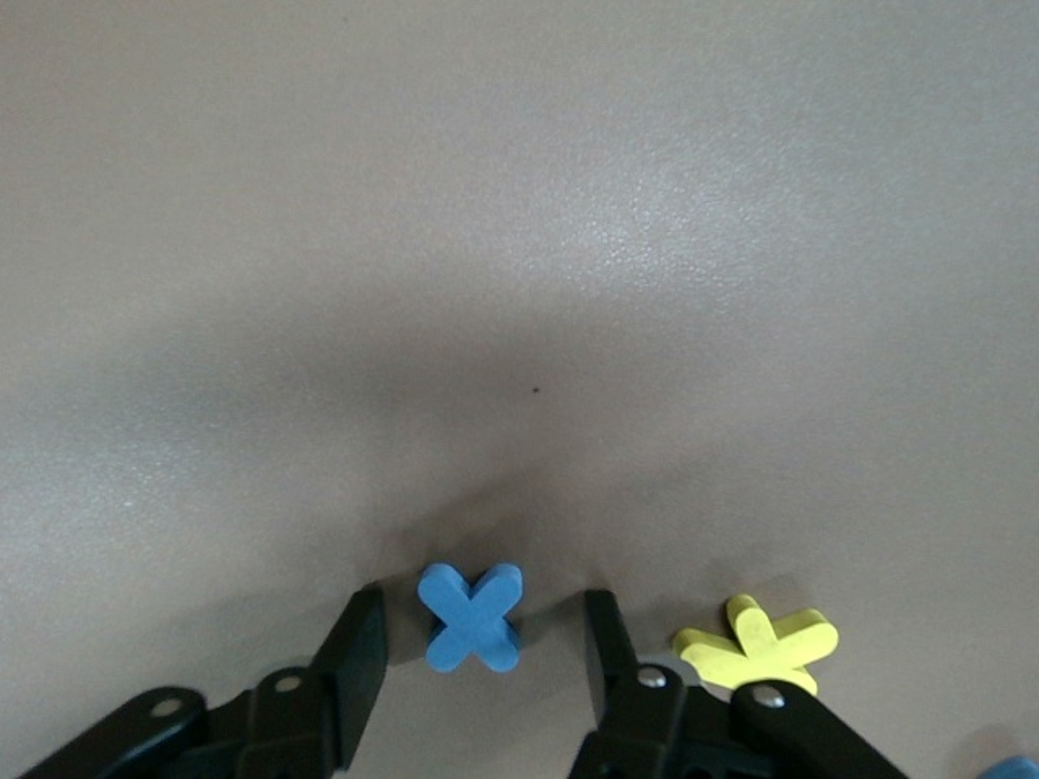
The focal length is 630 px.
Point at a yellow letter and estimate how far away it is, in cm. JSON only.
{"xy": [758, 643], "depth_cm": 14.5}
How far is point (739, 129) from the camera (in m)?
0.137
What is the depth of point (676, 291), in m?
0.142
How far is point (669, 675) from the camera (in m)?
0.114
